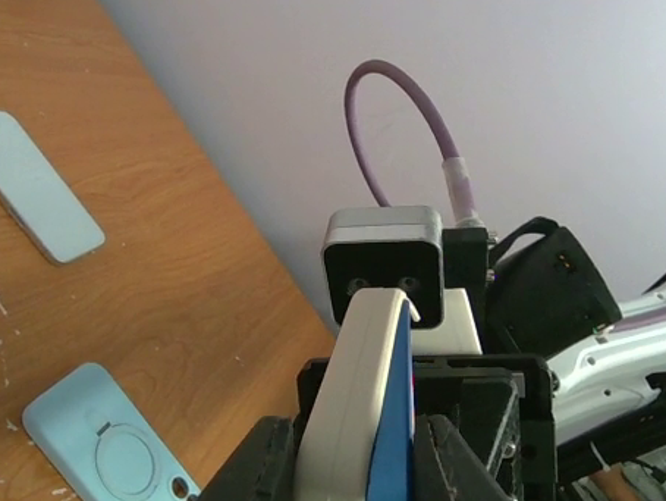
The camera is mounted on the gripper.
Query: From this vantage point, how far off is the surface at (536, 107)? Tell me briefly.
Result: 721mm from the camera.
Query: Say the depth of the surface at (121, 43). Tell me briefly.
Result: Looks like 780mm.
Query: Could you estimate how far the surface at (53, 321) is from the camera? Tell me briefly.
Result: Roughly 438mm from the viewpoint.
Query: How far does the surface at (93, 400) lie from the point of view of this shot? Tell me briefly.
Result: 415mm, roughly.
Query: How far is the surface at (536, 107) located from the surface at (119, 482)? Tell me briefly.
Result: That's roughly 620mm.
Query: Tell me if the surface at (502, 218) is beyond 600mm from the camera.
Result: yep
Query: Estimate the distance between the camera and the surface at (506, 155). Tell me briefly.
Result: That's 743mm.
